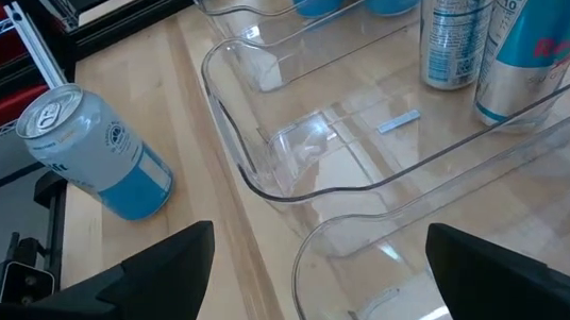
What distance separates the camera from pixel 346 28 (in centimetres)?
42.2

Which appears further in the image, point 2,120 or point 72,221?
point 2,120

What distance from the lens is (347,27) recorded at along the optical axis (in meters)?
0.423

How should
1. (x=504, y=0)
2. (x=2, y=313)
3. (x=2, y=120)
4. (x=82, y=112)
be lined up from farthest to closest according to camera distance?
1. (x=2, y=120)
2. (x=82, y=112)
3. (x=504, y=0)
4. (x=2, y=313)

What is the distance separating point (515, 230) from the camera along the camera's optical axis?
228mm

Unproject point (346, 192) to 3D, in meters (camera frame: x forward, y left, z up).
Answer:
(0.282, -0.051, -0.027)

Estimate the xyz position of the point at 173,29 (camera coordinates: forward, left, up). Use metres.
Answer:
(0.552, 0.175, 0.206)

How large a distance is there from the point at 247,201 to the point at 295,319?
4.38 inches

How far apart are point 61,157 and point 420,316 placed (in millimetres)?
271

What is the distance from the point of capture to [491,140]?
0.893 feet

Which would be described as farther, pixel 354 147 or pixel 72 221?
pixel 72 221

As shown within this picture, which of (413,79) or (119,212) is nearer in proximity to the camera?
(119,212)

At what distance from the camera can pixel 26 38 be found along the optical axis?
0.499 metres

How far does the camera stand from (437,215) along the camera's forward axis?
0.817ft

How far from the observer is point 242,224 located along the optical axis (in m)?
0.293

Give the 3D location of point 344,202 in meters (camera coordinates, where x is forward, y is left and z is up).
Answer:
(0.278, -0.048, -0.035)

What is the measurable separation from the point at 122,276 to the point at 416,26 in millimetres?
406

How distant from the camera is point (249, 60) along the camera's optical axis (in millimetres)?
440

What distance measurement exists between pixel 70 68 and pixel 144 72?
0.526 ft

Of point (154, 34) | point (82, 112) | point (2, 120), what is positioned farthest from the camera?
point (2, 120)

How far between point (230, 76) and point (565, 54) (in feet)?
1.079

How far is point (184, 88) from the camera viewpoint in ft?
1.455

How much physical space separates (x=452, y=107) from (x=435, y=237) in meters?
0.238
